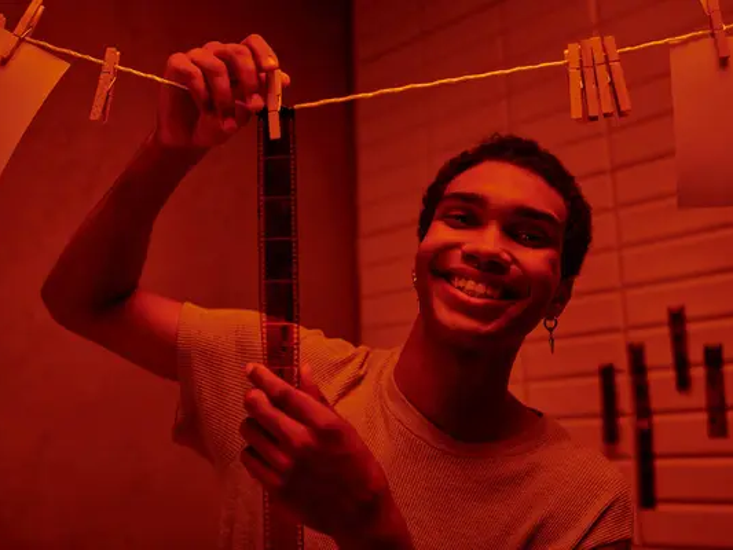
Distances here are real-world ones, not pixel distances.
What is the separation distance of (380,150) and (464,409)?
33.5 inches

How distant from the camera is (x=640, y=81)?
52.7 inches

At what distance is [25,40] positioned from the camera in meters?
0.75

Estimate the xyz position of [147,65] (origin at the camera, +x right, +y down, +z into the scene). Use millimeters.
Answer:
(-380, -365, 1417)

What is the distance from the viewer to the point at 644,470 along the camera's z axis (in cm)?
127

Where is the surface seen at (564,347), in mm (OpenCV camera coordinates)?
(340, 124, 1389)

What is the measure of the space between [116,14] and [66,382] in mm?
625

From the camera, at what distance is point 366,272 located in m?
1.69

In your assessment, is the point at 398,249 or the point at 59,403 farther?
the point at 398,249

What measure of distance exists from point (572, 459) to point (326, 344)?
336 mm

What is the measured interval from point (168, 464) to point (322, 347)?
1.51 ft

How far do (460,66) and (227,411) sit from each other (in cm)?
94

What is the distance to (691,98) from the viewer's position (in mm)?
772

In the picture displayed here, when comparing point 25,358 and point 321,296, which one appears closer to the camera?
point 25,358

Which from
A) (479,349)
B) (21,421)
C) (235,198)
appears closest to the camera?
(479,349)

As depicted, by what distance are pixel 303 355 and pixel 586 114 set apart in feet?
1.45

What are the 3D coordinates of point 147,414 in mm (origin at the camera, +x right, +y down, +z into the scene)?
(-359, 229, 1335)

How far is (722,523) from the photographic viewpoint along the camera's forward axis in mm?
1197

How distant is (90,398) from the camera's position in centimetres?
129

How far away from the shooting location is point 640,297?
1307 millimetres

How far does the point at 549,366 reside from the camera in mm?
1407

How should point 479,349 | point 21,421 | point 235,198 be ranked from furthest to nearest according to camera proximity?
point 235,198 > point 21,421 > point 479,349

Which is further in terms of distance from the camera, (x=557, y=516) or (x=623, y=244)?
(x=623, y=244)
